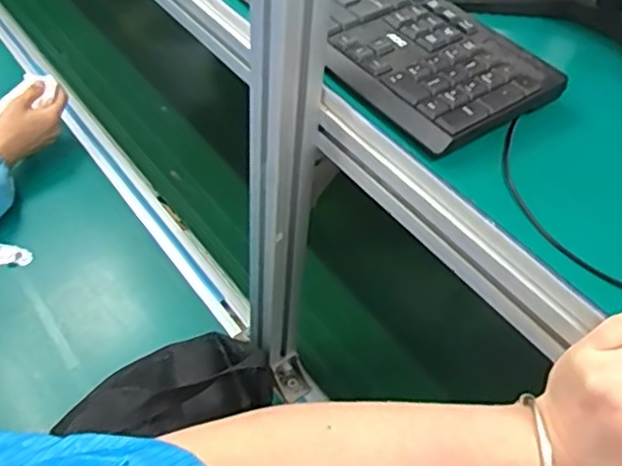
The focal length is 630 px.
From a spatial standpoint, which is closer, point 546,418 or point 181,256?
point 546,418

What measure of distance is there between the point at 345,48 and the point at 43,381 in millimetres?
532

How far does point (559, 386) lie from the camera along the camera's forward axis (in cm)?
37.3

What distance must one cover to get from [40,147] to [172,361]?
0.42m

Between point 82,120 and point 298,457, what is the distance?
30.08 inches

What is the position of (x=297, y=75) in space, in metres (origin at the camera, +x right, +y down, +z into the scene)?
(-0.010, -0.116, 0.461)

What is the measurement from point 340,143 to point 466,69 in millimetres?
112

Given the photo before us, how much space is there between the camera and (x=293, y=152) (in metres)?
0.52

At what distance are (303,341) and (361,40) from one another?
16.35 inches

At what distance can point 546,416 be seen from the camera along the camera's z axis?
1.256 feet

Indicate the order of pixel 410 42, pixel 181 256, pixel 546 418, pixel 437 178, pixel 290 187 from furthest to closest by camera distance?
pixel 181 256 → pixel 290 187 → pixel 410 42 → pixel 437 178 → pixel 546 418

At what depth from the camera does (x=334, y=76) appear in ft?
1.56

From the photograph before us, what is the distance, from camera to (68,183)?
95.7cm

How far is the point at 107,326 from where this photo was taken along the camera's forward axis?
2.644ft

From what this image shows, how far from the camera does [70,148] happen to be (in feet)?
3.26

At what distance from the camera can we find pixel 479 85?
45.4 centimetres

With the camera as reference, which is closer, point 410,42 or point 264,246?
point 410,42

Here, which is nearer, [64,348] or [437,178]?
[437,178]

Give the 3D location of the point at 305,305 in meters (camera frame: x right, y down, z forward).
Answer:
(-0.006, 0.091, 0.801)

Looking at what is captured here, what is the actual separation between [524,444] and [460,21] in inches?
12.92

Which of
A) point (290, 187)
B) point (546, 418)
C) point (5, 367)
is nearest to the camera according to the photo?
point (546, 418)

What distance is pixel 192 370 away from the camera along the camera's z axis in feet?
2.47

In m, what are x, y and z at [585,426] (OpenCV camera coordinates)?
(0.151, 0.106, 0.349)
